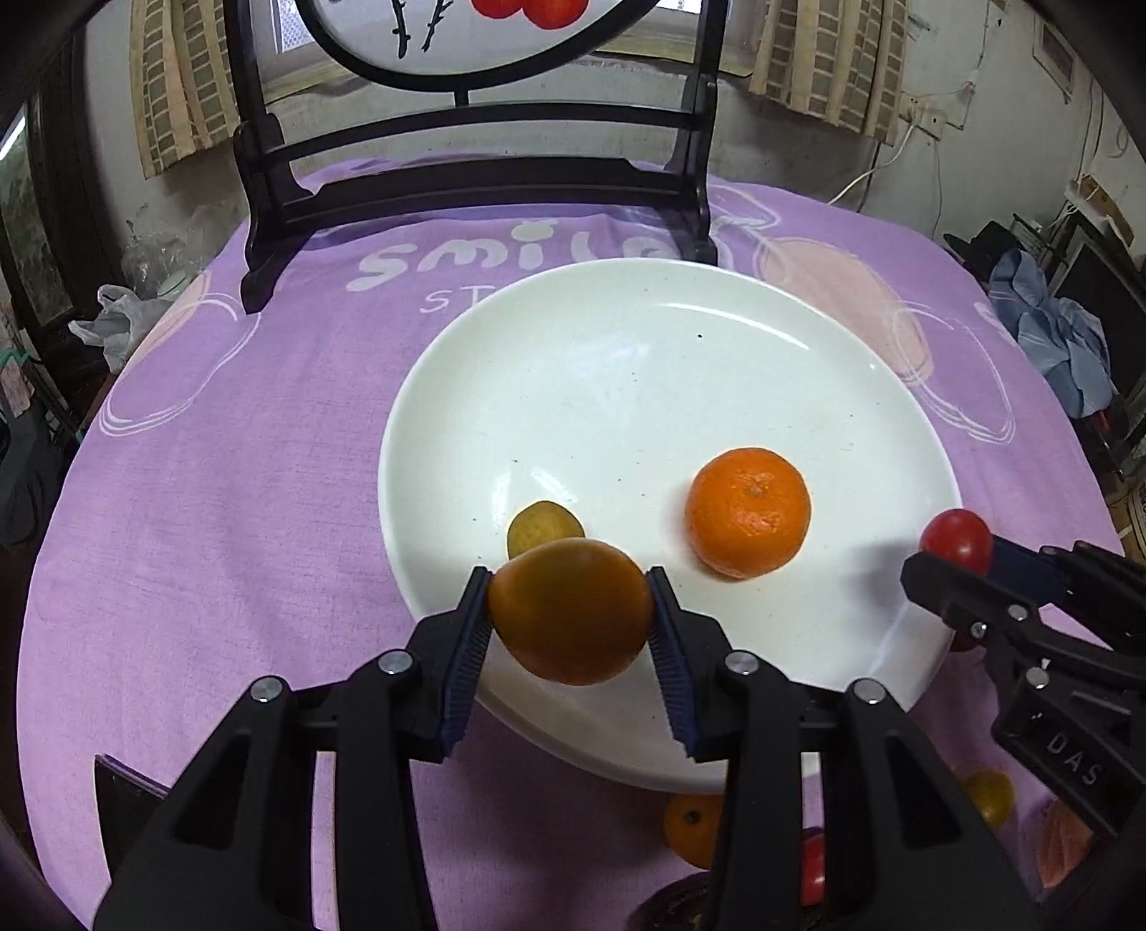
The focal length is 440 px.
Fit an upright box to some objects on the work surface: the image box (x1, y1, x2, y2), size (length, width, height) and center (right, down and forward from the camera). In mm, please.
small orange fruit: [685, 448, 812, 579]; [43, 37, 40]; [60, 21, 149] mm

